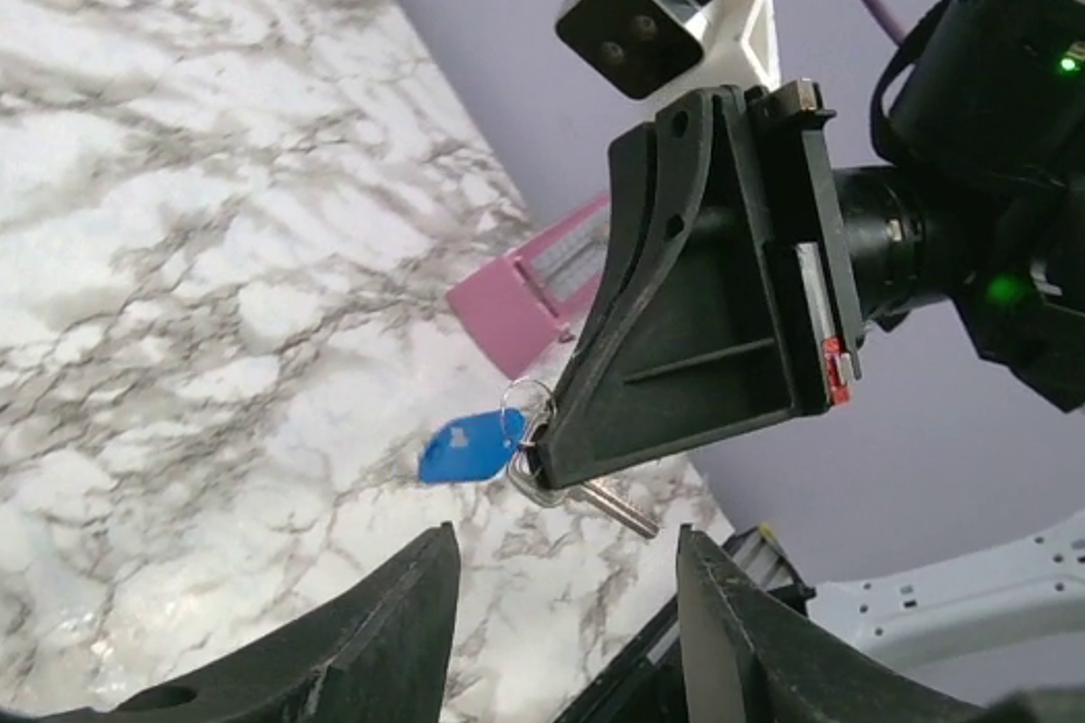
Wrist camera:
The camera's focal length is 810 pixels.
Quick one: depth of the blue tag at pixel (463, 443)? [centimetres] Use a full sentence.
In this image, the depth of the blue tag at pixel (463, 443) is roughly 20.3 cm.
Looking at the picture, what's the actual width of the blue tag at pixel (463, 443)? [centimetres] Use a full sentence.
The blue tag at pixel (463, 443) measures 1.6 cm across.
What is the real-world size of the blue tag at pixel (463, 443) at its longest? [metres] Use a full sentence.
The span of the blue tag at pixel (463, 443) along its longest direction is 0.027 m.
